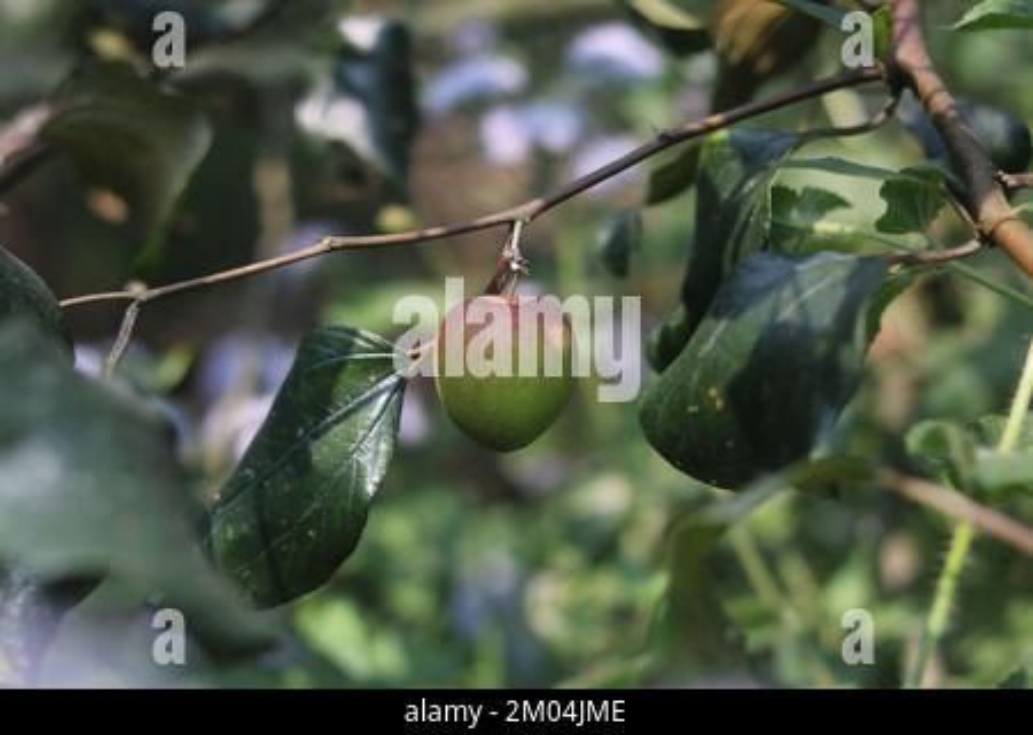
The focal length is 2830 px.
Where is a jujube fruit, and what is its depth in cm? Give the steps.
Pixel: (503, 368)
Endpoints: (496, 449), (510, 297)
Size in pixels = sqrt((510 - 496)^2 + (449 - 297)^2) = 153 px
True size ≈ 2.9 cm
Depth = focal length * true size / size in pixels = 2830 * 2.9 / 153 = 53.6 cm
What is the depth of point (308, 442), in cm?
53.9
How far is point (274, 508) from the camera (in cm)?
53.4
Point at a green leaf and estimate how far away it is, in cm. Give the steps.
Pixel: (311, 467)
Endpoints: (251, 596), (370, 334)
Size in pixels = sqrt((370 - 251)^2 + (596 - 334)^2) = 288 px
True size ≈ 5.4 cm
Depth = focal length * true size / size in pixels = 2830 * 5.4 / 288 = 53.1 cm
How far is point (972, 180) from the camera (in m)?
0.534
